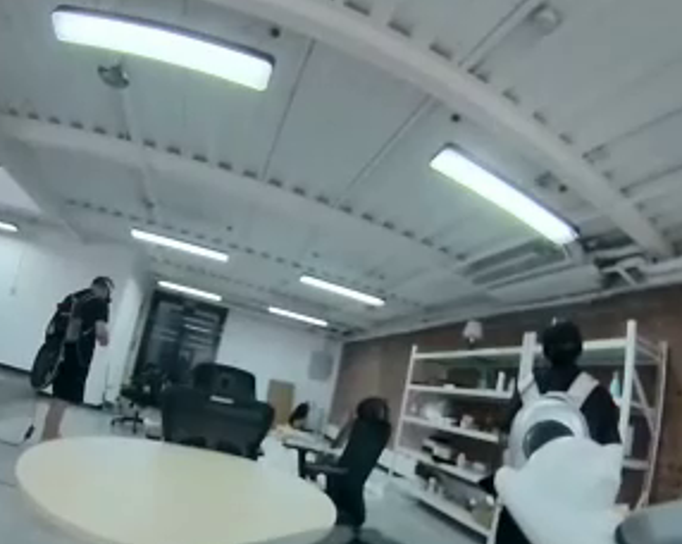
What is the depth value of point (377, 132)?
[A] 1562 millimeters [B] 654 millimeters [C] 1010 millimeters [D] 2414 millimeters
[D] 2414 millimeters
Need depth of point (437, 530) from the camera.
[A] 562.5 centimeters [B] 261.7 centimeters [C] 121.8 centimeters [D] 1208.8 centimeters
[B] 261.7 centimeters
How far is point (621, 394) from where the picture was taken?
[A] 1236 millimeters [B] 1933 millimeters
[B] 1933 millimeters
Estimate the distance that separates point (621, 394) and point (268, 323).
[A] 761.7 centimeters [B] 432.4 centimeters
[B] 432.4 centimeters
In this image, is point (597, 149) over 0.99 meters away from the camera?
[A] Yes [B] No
[A] Yes
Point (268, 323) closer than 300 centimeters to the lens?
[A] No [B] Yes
[A] No
